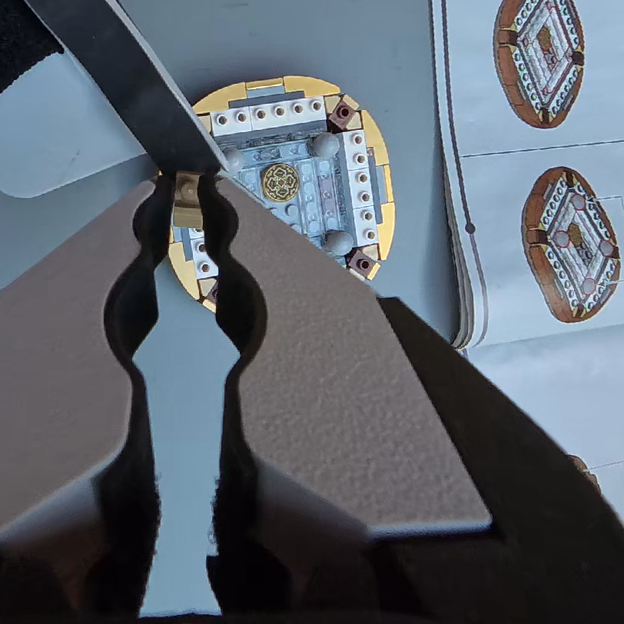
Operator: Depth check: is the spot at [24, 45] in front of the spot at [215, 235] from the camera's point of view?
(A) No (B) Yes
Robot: (A)
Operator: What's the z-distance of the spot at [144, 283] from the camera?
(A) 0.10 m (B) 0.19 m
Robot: (A)
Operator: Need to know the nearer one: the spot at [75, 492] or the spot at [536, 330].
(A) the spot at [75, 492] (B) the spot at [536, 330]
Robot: (A)
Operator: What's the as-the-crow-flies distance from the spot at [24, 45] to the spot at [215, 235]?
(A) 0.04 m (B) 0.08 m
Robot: (B)
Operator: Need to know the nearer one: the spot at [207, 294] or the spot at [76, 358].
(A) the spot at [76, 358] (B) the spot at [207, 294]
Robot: (A)
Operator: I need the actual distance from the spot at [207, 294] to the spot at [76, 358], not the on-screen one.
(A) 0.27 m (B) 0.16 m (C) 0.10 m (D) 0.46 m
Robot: (B)
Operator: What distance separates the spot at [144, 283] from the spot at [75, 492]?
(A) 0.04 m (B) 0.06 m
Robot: (A)
